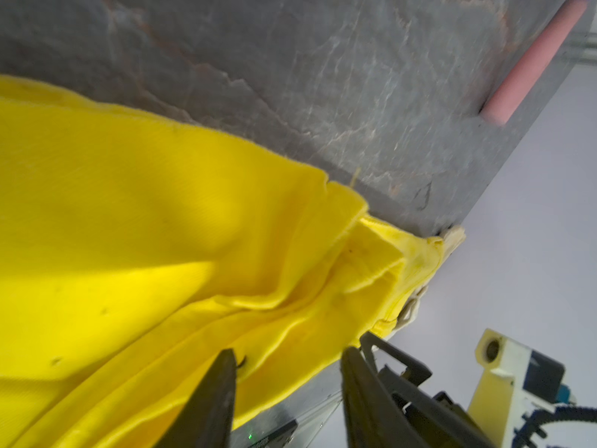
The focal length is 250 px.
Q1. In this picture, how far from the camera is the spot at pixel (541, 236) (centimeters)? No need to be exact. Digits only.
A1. 44

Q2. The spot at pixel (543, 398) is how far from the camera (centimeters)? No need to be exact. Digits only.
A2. 21

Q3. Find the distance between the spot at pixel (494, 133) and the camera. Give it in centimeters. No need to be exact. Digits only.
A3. 34

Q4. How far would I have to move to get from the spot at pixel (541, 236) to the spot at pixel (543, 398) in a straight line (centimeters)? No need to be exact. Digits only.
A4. 33

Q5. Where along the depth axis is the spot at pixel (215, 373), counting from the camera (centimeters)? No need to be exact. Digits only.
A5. 8

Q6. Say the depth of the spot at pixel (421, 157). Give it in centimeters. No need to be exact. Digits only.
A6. 25

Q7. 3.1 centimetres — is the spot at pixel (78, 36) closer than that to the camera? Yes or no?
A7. No

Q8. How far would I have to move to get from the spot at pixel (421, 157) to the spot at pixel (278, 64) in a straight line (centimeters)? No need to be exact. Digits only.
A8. 18

